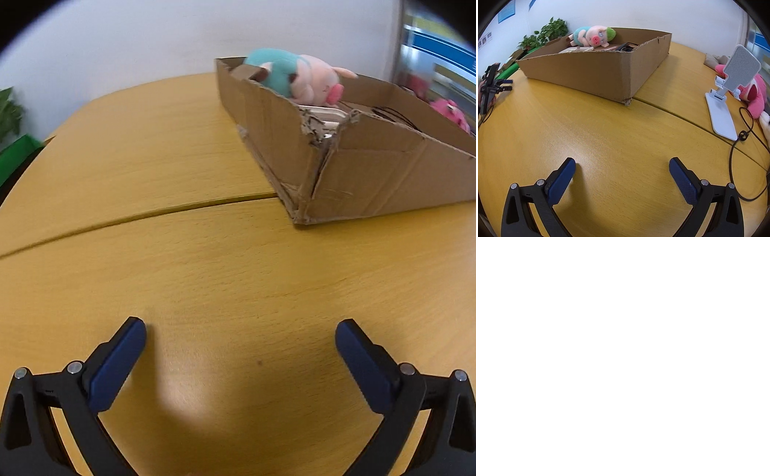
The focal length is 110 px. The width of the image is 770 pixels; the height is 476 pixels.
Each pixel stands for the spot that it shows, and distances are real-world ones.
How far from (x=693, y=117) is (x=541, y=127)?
0.243 m

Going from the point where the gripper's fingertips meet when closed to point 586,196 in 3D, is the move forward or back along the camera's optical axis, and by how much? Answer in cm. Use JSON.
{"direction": "back", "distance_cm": 3.5}

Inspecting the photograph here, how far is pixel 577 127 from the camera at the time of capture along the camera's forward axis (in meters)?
0.144

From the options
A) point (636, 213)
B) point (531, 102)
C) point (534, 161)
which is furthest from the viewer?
point (531, 102)

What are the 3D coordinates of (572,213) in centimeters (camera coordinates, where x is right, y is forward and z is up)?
(-5.1, 8.1, -9.1)

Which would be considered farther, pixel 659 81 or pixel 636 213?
pixel 659 81

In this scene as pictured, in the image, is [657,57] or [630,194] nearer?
[630,194]

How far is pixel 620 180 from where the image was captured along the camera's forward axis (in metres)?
0.106

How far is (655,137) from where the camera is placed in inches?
5.32

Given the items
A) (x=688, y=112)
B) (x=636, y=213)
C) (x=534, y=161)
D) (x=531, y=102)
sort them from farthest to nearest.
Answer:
1. (x=531, y=102)
2. (x=688, y=112)
3. (x=534, y=161)
4. (x=636, y=213)

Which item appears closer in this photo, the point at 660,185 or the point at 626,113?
the point at 660,185

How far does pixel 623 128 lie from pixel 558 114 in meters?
0.109

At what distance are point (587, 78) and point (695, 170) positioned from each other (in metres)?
0.197

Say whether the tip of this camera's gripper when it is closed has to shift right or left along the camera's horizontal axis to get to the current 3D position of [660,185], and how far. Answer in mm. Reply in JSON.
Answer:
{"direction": "right", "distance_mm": 39}

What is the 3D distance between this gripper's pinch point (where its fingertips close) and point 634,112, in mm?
67

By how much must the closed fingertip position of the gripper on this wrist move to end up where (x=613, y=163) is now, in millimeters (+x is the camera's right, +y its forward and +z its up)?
(-10, -12, -4)

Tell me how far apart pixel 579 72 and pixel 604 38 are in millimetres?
340

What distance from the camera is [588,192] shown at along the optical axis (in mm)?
97

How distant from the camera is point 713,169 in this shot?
10.3 centimetres

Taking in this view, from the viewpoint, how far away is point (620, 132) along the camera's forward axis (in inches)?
5.51

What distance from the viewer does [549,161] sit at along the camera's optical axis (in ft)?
0.378

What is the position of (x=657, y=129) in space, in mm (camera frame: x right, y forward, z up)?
(46, 142, -4)

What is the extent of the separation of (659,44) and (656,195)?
27.3 centimetres

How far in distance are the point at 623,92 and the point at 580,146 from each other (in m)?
0.091

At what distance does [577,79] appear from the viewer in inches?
6.61

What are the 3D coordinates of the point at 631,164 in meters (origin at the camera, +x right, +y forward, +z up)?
(0.010, 0.116, -0.042)

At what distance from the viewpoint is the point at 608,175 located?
10.9 centimetres
